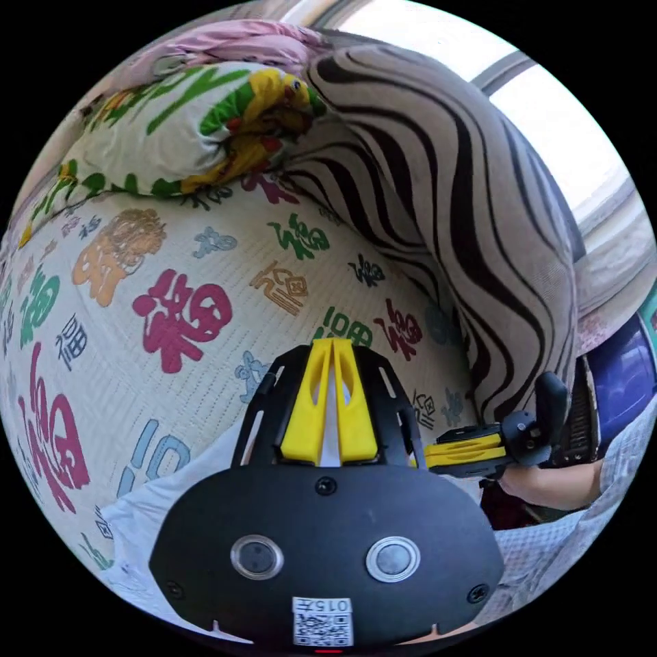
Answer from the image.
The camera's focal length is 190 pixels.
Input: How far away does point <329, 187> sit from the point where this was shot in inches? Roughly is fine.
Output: 13 in
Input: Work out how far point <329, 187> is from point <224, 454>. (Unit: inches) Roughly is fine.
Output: 19 in
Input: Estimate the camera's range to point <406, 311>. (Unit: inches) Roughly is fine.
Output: 15 in
